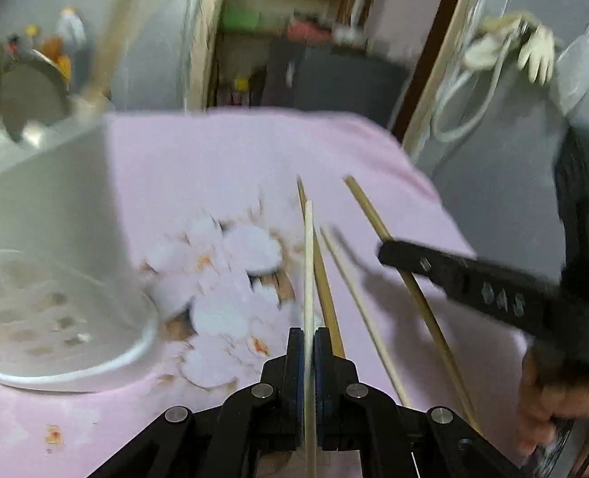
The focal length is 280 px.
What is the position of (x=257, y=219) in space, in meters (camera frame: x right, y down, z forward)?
(-0.032, -0.017, 0.235)

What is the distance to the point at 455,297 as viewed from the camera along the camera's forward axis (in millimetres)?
99

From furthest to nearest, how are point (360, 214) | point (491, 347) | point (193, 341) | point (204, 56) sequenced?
point (204, 56) > point (360, 214) > point (491, 347) > point (193, 341)

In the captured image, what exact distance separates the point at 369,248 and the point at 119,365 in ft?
0.693

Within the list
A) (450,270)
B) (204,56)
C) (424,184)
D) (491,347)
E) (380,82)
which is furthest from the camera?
(380,82)

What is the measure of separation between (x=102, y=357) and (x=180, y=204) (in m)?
0.156

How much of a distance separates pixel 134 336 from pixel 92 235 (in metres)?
0.064

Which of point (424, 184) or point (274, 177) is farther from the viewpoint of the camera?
point (424, 184)

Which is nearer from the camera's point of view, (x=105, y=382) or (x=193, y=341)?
(x=105, y=382)

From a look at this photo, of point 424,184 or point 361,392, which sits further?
point 424,184

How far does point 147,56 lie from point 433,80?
835 millimetres

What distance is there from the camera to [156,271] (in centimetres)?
17.7

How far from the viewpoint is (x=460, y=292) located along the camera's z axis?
0.316 feet

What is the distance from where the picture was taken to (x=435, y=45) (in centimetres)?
66.1

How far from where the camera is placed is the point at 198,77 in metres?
0.580

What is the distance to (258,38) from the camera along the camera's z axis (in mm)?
1517

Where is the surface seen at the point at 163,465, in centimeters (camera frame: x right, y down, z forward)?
(-3.2, 5.2, 4.2)

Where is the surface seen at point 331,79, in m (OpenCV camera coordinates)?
(0.139, -0.647, 0.971)

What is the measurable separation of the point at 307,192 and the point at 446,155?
826mm

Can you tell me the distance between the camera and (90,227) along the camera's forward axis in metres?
0.073

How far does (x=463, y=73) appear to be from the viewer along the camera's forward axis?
22.27 inches

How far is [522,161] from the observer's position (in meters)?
0.555

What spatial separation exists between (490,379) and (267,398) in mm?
194
